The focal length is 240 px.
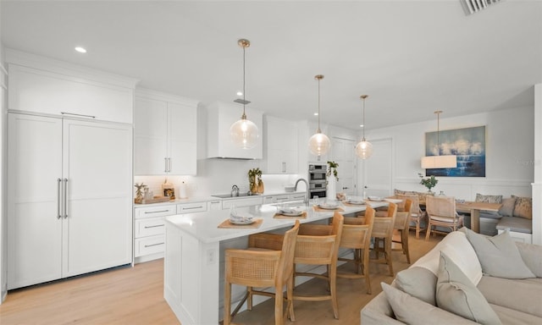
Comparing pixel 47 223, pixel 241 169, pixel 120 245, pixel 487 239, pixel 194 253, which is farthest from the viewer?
pixel 241 169

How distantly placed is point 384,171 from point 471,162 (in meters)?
1.94

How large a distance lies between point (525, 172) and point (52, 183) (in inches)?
309

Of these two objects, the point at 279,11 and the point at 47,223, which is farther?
the point at 47,223

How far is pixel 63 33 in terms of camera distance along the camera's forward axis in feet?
7.38

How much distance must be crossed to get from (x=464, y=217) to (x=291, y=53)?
5165mm

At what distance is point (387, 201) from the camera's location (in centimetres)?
358

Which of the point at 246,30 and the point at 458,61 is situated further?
the point at 458,61

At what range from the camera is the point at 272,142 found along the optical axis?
18.2ft

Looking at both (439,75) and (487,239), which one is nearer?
(487,239)

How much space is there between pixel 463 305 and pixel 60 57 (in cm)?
410

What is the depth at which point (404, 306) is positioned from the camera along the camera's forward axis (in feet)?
3.77

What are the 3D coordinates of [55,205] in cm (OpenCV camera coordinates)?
(-253, 50, 282)

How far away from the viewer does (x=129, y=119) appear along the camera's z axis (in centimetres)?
335

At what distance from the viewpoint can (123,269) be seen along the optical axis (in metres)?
3.28

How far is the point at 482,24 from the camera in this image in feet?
6.86

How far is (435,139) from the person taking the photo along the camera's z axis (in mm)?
5867

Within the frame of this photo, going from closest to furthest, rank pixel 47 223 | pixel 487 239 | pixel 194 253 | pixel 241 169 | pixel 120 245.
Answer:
pixel 194 253 < pixel 487 239 < pixel 47 223 < pixel 120 245 < pixel 241 169

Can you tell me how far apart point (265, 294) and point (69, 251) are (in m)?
2.55

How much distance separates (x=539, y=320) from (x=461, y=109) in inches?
185

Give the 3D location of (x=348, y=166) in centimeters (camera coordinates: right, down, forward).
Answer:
(232, 11, 720)

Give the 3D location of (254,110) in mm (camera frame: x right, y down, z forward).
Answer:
(-339, -1068, 4926)

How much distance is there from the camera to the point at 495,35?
224 centimetres
